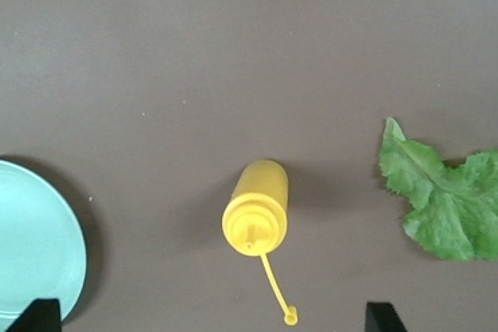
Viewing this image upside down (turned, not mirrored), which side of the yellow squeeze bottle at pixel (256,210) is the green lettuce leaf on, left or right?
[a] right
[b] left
b
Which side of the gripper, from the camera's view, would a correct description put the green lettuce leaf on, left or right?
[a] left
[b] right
b
